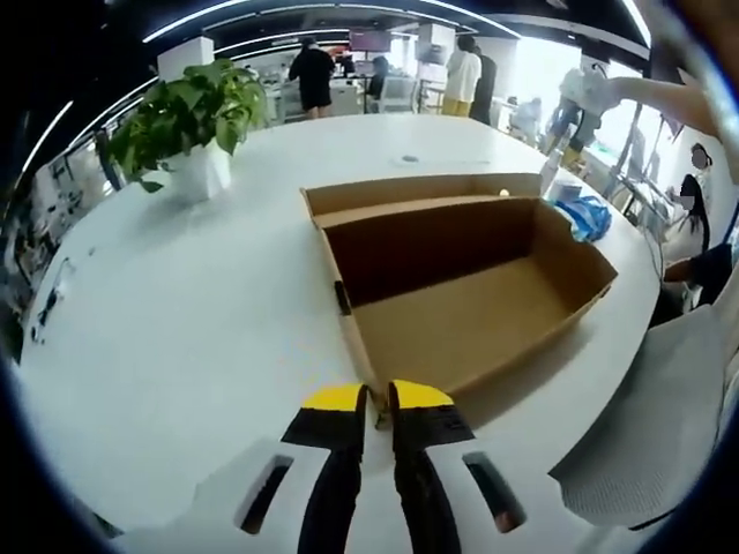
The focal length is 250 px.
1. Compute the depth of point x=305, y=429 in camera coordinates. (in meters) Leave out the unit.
0.070
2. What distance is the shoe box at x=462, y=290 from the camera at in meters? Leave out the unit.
0.271
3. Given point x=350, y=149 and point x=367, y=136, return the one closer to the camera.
point x=350, y=149
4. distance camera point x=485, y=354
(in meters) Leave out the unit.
0.216
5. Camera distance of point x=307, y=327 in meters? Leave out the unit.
0.235
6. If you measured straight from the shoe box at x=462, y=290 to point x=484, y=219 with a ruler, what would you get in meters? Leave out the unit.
0.087
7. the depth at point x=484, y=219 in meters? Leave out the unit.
0.260
